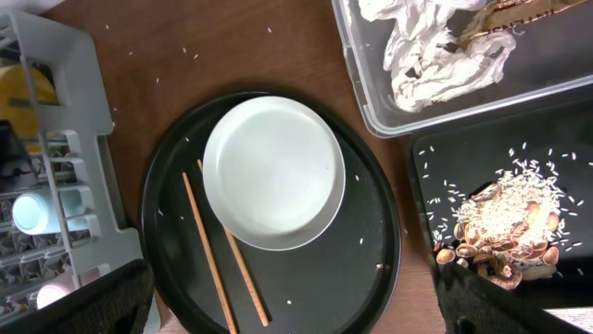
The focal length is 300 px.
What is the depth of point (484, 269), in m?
0.304
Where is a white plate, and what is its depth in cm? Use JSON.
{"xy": [274, 172], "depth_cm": 38.1}
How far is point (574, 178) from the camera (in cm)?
28.6
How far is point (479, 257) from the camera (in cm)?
30.7
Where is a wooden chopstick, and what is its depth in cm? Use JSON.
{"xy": [262, 314], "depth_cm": 40.0}
